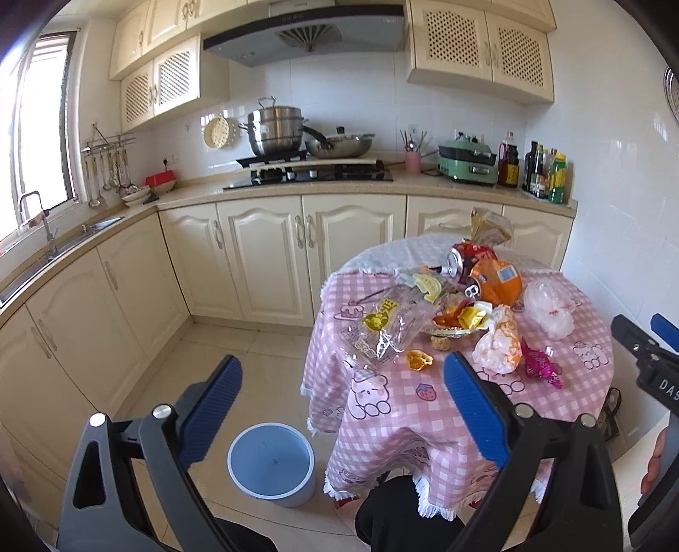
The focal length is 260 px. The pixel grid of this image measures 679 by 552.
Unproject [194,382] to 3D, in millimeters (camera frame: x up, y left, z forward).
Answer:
(-491, 735, 1089)

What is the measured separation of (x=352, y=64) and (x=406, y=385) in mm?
1585

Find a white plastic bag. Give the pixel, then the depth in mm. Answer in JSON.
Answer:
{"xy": [549, 308], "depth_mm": 324}

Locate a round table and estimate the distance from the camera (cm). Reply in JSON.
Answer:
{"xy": [424, 407], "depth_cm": 25.2}

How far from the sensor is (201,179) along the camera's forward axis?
155.0 cm

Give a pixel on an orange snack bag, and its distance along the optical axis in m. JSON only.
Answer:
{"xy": [496, 282], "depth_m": 0.391}

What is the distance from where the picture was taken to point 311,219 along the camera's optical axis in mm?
1030

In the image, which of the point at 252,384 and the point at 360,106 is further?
the point at 360,106

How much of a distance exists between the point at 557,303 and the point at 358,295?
0.349 metres

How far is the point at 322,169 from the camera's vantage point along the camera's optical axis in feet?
3.665

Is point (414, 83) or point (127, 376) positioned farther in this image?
point (414, 83)

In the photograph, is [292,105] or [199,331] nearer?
[292,105]

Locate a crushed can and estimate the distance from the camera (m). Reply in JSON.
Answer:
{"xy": [461, 266], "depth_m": 0.441}

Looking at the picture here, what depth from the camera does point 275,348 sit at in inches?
51.74

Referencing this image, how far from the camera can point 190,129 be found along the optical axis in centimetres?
136.6

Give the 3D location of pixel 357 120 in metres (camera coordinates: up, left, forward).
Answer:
(0.924, -0.090, 1.272)

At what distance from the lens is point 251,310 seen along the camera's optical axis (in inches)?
52.69

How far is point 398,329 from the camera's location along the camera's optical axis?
1.059ft

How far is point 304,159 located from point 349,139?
0.238 metres

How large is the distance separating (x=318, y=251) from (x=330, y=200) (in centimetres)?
23.1

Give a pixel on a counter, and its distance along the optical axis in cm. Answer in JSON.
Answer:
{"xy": [296, 191], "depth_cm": 97.1}

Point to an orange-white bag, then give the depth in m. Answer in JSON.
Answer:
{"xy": [498, 339], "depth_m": 0.270}

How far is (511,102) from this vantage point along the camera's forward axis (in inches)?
40.64
